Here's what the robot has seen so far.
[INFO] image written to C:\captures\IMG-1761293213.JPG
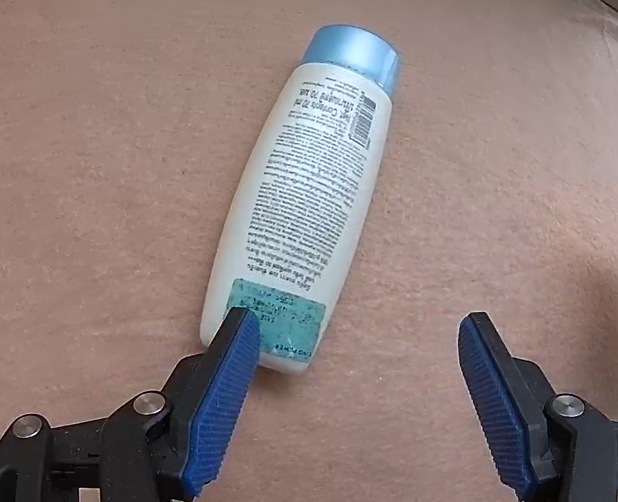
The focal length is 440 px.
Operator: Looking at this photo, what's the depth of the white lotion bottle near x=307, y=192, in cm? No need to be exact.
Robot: The white lotion bottle near x=307, y=192 sits about 14 centimeters away.
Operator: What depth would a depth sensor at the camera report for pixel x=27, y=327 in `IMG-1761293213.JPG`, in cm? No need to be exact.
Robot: 13 centimeters, roughly.
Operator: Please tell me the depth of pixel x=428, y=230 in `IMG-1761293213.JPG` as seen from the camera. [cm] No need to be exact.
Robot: 18 centimeters from the camera.
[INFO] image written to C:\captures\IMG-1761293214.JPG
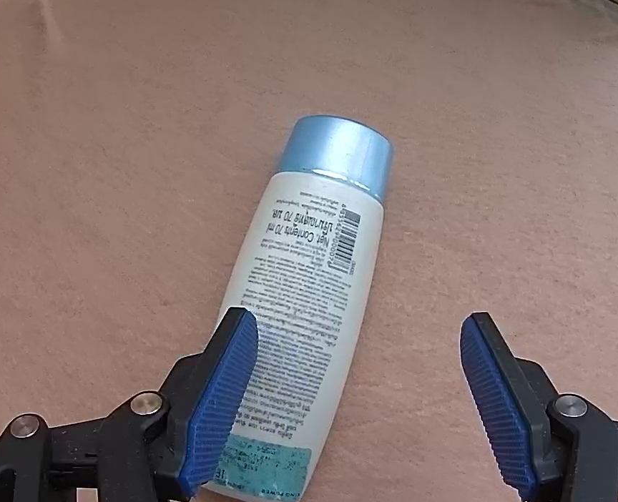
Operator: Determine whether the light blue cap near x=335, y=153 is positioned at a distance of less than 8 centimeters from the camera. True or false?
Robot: False.
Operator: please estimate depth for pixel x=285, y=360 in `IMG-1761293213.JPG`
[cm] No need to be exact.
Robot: Pixel x=285, y=360 in `IMG-1761293213.JPG` sits about 13 centimeters away.
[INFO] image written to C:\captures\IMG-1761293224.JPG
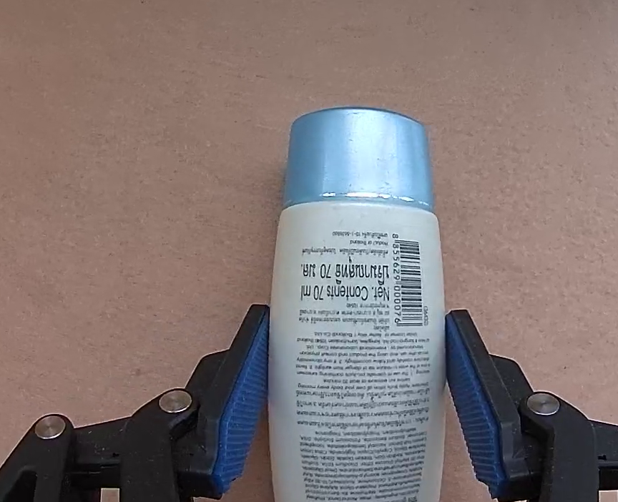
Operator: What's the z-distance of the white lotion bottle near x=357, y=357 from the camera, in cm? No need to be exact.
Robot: About 10 centimeters.
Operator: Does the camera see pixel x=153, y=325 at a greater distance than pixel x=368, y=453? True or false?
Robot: True.
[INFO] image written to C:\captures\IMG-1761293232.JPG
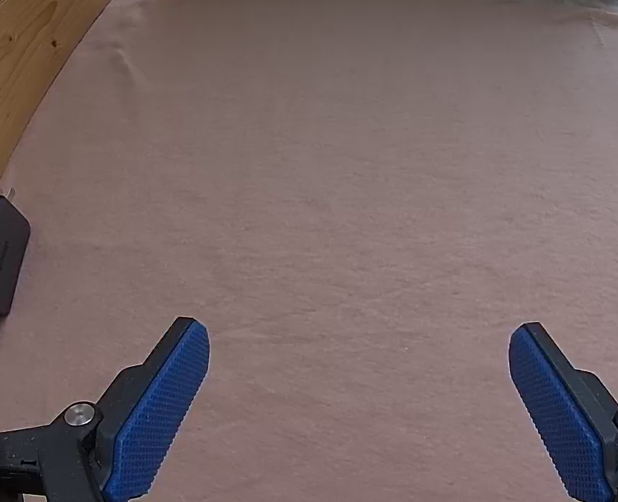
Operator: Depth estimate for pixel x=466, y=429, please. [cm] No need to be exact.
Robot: Maybe 19 centimeters.
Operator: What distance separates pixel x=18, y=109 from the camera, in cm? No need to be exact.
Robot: That's 28 centimeters.
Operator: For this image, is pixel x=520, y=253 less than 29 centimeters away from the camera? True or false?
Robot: True.
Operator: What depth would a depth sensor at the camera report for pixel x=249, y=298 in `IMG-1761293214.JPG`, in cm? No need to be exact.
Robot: I'd say 14 centimeters.
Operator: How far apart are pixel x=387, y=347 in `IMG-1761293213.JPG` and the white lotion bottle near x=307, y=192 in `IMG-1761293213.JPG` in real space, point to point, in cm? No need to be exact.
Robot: The distance is about 6 centimeters.
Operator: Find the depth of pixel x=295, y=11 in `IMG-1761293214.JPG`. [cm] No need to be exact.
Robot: Pixel x=295, y=11 in `IMG-1761293214.JPG` sits about 22 centimeters away.
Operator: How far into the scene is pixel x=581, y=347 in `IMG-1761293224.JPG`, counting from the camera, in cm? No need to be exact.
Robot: Looks like 14 centimeters.
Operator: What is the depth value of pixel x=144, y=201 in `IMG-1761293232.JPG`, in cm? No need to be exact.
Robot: 26 centimeters or so.
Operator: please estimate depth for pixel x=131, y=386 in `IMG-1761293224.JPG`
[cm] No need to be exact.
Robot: Looks like 12 centimeters.
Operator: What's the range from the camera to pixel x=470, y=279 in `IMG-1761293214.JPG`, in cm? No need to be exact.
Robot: Approximately 18 centimeters.
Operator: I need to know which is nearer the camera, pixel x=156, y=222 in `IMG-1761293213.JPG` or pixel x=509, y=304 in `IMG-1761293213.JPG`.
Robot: pixel x=156, y=222 in `IMG-1761293213.JPG`
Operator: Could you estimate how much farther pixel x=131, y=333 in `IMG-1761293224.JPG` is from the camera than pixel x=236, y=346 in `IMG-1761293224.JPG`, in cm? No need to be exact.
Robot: Depth difference is 3 centimeters.
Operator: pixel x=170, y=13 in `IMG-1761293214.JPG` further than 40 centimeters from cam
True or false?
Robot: False.
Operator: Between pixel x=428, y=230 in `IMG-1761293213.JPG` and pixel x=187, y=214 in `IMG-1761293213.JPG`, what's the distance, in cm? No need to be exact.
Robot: It's about 10 centimeters.
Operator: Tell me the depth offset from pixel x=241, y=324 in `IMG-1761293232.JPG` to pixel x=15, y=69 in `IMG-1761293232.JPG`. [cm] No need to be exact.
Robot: Around 6 centimeters, I think.
